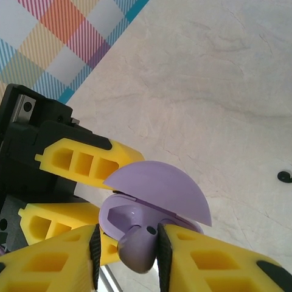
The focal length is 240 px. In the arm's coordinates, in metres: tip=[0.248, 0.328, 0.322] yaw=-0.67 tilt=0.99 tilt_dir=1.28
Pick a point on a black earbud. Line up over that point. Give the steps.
Black earbud: pixel (290, 178)
Spot straight below the gripper: (128, 237)
Gap right in the image ≈ 0.088 m
Gap up in the image ≈ 0.089 m
Image right, in the arm's axes = (cos(yaw), sin(yaw)) = (cos(-0.67), sin(-0.67)) = (0.784, -0.621)
Image up, in the arm's axes = (-sin(yaw), cos(yaw)) = (0.621, 0.784)
Move = gap right × image right + gap up × image up = 0.088 × (0.784, -0.621) + 0.089 × (0.621, 0.784) = (0.124, 0.015) m
New position = tip + move = (0.248, 0.328) + (0.124, 0.015) = (0.372, 0.343) m
Distance to move = √(0.124² + 0.015²) = 0.125 m
Lined up already (within 0.02 m)? 0.125 ≥ 0.02, so no
